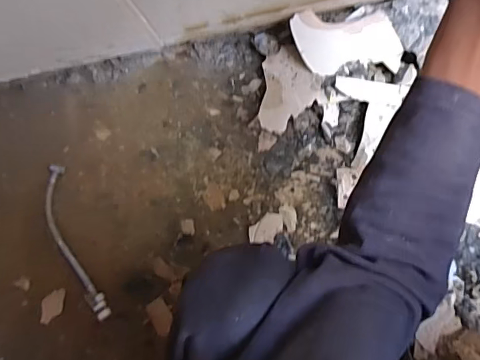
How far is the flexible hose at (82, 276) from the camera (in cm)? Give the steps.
Endpoints: (49, 166), (99, 322)
Physical span: about 24.6 cm
Span in pixels = sqrt((99 - 49)^2 + (322 - 166)^2) = 164 px
Focal length: about 440 px
Depth = focal length * physical span / span in pixels = 440 * 24.6 / 164 = 66.0 cm
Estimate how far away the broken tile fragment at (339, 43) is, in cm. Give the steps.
Endpoints: (294, 44), (399, 39)
Physical span: about 15.0 cm
Span in pixels = sqrt((399 - 294)^2 + (44 - 39)^2) = 105 px
Depth = focal length * physical span / span in pixels = 440 * 15.0 / 105 = 62.9 cm
